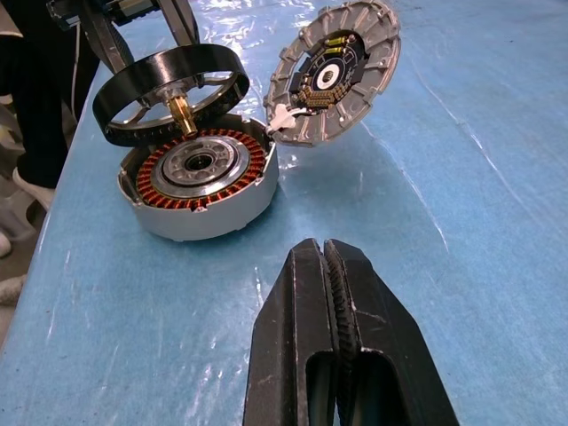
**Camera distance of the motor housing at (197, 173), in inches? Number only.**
7.8

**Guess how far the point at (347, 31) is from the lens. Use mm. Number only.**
196

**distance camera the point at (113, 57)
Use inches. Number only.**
7.5

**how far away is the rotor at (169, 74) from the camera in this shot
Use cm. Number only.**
16.3

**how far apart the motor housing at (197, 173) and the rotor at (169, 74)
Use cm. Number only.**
5.5

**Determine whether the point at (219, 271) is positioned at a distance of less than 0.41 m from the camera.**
yes

